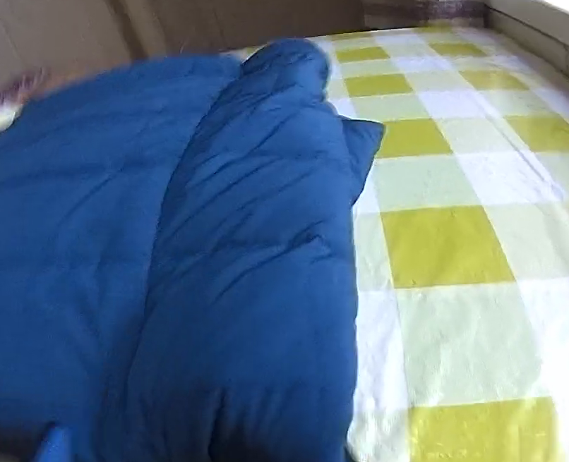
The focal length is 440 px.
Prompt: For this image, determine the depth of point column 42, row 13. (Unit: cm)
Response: 115.3

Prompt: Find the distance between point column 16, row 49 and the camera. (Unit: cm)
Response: 122.5

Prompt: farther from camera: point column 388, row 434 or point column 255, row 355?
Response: point column 388, row 434

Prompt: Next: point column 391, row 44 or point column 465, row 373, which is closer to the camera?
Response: point column 465, row 373

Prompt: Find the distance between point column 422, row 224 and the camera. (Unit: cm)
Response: 21.2

